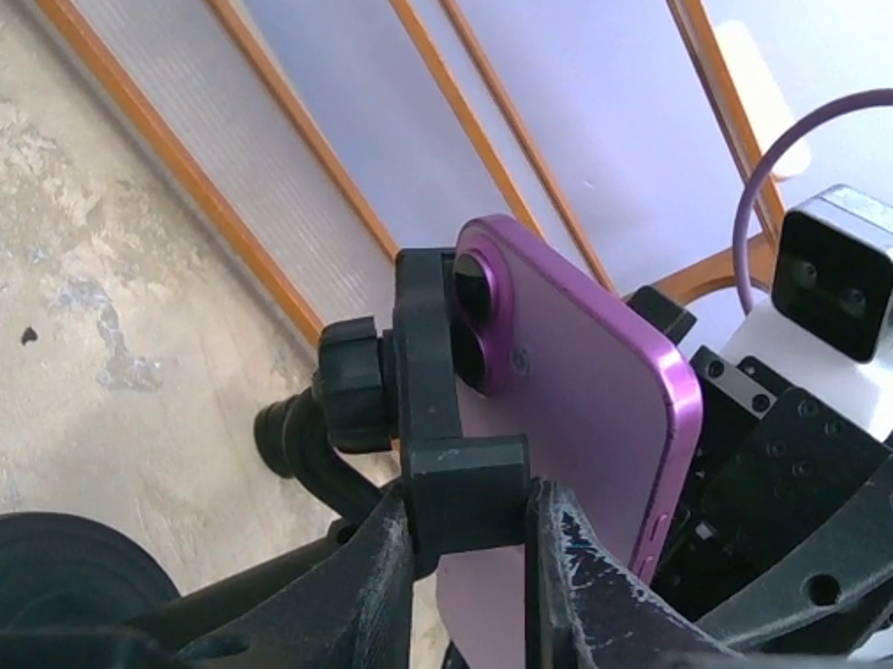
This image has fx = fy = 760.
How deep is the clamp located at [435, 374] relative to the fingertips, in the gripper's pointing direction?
0.6 inches more.

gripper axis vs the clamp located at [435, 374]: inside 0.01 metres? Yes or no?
No.

